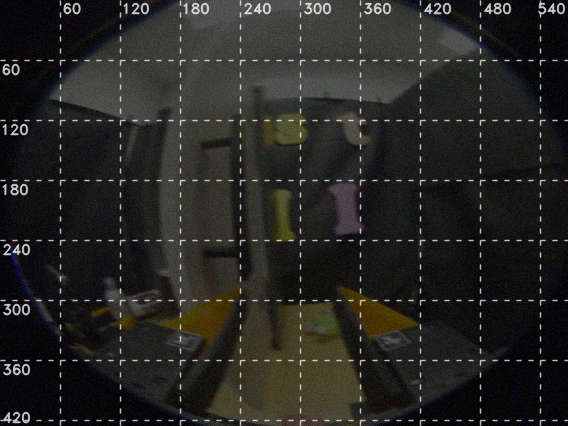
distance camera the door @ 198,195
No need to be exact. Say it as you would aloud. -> one hundred seventeen millimetres
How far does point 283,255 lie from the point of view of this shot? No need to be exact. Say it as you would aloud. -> eight hundred thirty-four millimetres
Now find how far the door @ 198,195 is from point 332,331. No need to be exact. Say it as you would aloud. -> five hundred fifty-six millimetres
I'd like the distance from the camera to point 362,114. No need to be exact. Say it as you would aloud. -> eight hundred sixty-seven millimetres
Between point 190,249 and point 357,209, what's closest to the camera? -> point 190,249
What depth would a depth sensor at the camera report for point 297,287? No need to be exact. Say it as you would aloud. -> eight hundred twenty-six millimetres
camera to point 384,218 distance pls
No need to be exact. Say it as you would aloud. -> eight hundred eleven millimetres
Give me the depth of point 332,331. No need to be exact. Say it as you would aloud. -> four hundred forty-one millimetres
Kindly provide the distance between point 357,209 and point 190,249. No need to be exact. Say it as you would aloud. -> eight hundred twenty-seven millimetres
